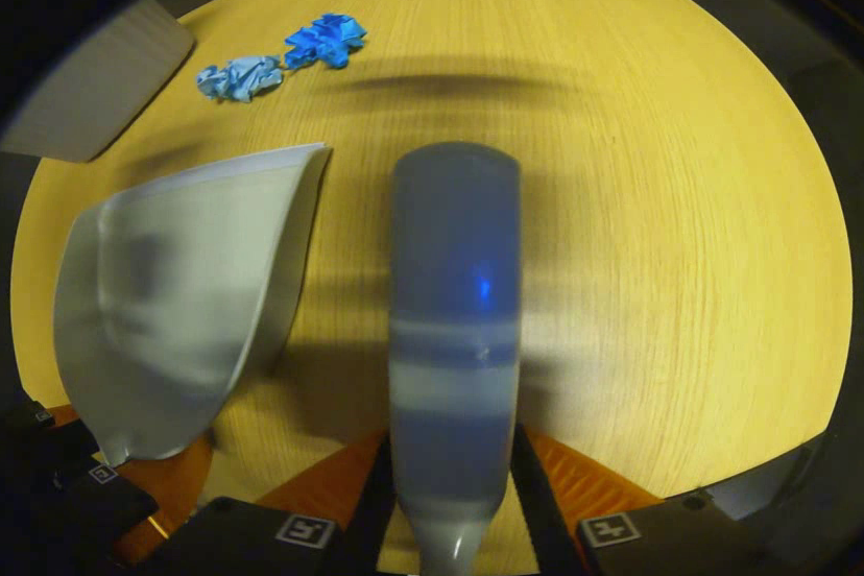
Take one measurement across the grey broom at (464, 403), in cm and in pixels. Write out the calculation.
True size ≈ 3.4 cm
Endpoints: (390, 403), (516, 404)
Size in pixels = √((516 - 390)² + (404 - 403)²) = 126 px
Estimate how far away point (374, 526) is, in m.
0.089
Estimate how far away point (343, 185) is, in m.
0.125
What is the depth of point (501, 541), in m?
0.147
